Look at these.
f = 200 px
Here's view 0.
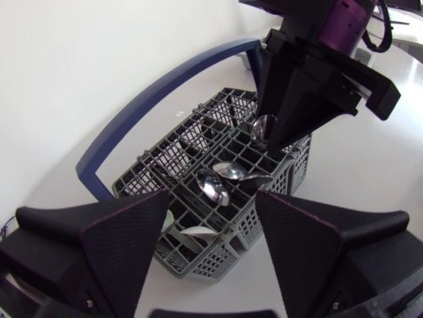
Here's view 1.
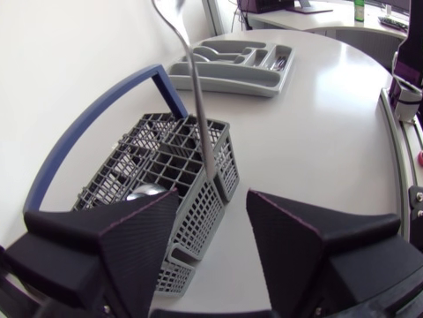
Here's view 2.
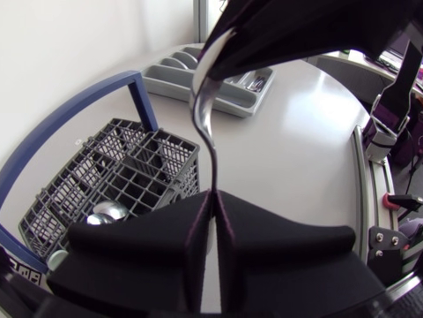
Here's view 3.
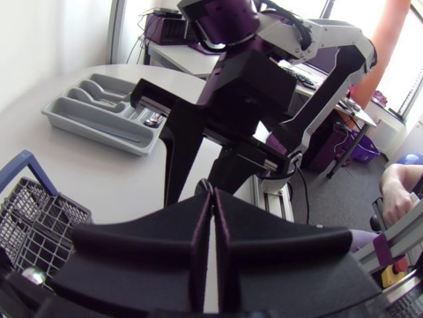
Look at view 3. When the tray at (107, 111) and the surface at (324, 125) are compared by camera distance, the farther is the surface at (324, 125).
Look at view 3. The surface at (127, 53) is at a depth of 1221 mm.
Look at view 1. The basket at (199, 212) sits 221 mm from the camera.
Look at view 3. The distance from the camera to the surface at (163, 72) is 855 mm.
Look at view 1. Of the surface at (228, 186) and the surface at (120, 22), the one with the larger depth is the surface at (120, 22).
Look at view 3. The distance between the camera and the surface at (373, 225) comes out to 621 mm.
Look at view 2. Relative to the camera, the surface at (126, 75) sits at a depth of 170 mm.
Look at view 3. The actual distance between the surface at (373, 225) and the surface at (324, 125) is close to 1132 mm.
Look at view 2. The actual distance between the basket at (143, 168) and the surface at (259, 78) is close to 522 mm.
